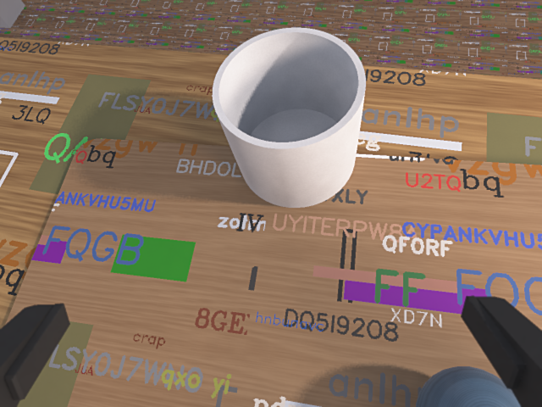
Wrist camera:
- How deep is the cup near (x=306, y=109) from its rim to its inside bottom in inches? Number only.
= 2.4
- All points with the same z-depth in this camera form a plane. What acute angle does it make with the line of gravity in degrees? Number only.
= 64
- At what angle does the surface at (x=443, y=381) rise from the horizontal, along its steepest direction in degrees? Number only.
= 63
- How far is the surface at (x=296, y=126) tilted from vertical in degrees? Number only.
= 90
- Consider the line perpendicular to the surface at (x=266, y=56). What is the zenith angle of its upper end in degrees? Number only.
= 90
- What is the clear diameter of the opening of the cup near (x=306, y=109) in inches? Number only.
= 2.6
